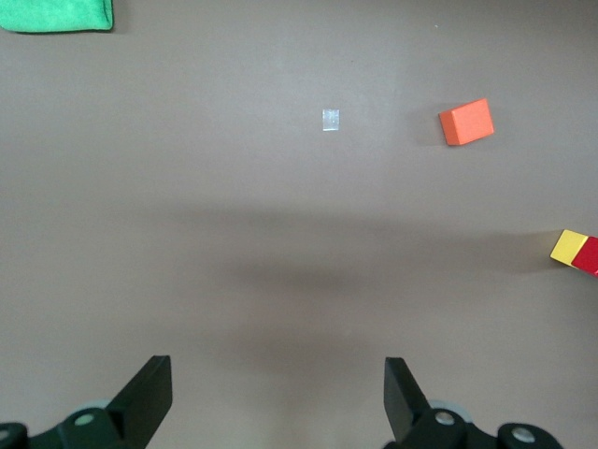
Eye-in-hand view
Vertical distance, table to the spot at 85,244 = 0.0 cm
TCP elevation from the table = 41.6 cm
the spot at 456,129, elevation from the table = 4.5 cm
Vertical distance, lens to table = 56.2 cm
